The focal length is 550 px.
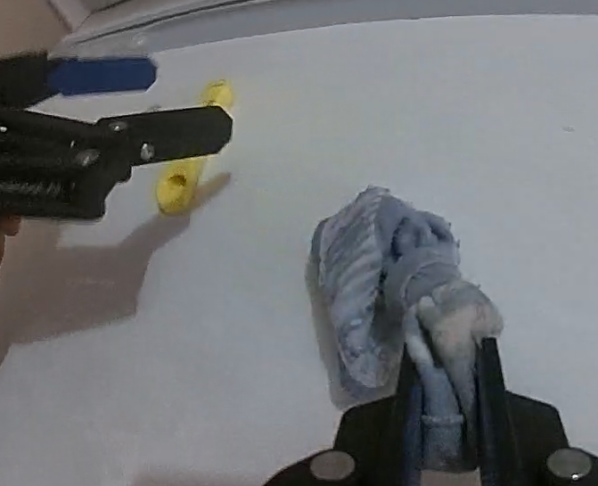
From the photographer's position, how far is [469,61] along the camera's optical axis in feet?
0.69

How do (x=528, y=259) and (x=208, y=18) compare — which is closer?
(x=528, y=259)

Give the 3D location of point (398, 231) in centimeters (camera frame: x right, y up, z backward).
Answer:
(2.5, 0.3, -13.8)

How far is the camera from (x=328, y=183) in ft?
0.68

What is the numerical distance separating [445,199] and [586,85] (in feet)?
0.23

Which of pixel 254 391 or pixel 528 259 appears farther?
pixel 254 391

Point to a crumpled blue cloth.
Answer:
[380, 283]

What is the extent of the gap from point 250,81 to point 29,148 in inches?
5.78

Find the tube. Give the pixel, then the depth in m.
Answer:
(180,186), 0.236 m

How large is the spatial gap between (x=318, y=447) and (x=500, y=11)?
0.20 m

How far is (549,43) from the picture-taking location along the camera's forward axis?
19.7 centimetres

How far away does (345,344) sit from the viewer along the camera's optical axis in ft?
0.45

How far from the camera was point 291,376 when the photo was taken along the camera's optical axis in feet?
0.55

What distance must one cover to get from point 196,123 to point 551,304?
0.13 meters

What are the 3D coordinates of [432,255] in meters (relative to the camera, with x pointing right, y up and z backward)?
(0.033, -0.003, -0.132)

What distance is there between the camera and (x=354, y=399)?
15.4 cm

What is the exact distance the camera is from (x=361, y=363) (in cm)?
13.5

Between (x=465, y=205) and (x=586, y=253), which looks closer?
(x=586, y=253)

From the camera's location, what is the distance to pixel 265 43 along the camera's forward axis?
296 millimetres
